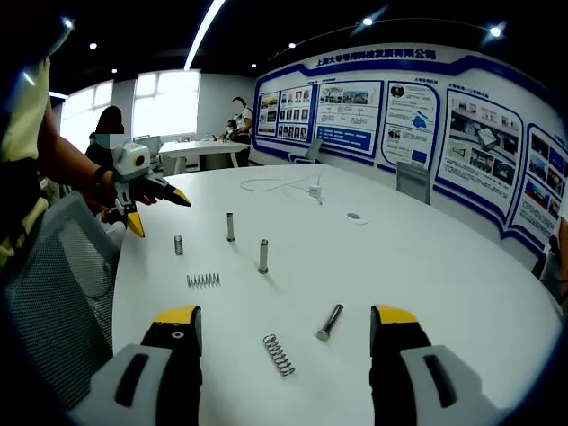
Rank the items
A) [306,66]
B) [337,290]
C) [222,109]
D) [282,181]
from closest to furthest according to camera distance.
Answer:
[337,290] → [282,181] → [306,66] → [222,109]

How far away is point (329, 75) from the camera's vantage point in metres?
2.360

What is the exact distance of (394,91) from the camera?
1.622 metres

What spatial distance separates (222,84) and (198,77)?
677 mm

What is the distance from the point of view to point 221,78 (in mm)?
3745

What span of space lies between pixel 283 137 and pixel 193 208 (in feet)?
11.583

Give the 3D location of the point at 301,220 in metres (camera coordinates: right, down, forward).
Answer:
(0.044, 0.019, 0.475)

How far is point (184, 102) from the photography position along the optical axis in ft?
11.539

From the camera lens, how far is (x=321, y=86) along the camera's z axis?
255.4 centimetres

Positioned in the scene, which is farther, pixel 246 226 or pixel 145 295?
pixel 246 226

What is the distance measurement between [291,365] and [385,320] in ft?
0.442

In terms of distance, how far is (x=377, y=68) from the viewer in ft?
5.525

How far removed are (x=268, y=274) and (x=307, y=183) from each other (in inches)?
22.57

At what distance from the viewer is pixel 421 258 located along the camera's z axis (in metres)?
0.350

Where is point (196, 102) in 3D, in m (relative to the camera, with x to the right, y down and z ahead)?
(-2.128, -2.693, 3.680)

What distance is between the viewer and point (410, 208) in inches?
26.77

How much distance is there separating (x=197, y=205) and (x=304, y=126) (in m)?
3.051

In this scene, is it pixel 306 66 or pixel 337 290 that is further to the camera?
pixel 306 66

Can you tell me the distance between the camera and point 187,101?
11.582ft

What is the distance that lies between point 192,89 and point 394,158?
4.520 metres

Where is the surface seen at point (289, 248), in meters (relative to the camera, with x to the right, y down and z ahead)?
(0.011, 0.069, 0.361)

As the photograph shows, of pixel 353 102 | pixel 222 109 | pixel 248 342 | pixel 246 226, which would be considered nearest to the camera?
pixel 248 342

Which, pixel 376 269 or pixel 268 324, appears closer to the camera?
pixel 268 324
